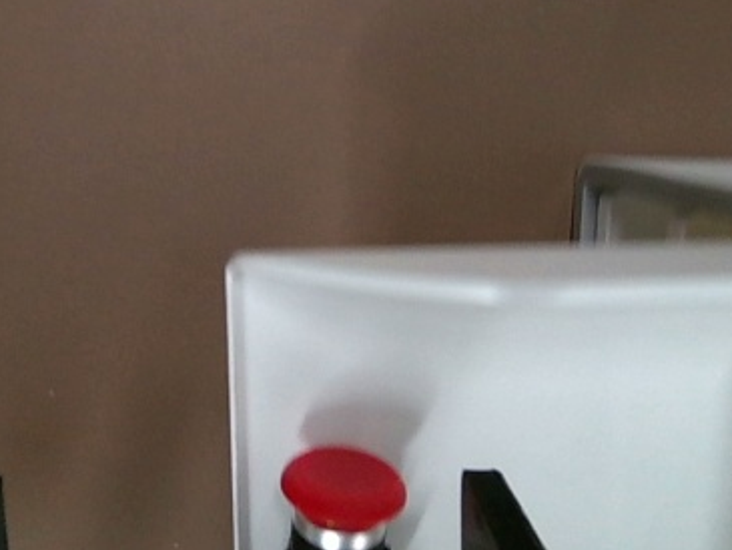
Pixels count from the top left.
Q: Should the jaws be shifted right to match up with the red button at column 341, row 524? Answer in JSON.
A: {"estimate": true}
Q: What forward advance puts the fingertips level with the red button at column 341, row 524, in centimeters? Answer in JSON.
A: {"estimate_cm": 6.2}
